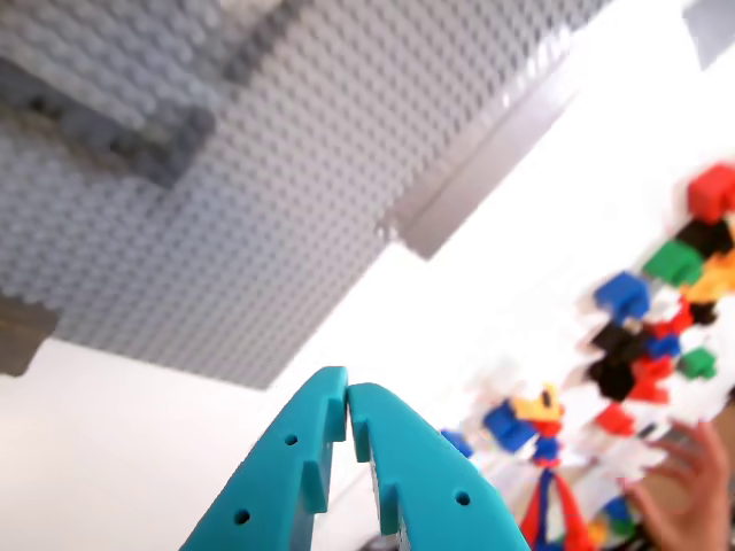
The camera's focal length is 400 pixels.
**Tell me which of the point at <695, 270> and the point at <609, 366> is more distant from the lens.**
the point at <609, 366>

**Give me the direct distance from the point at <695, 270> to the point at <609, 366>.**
approximately 10.8 cm

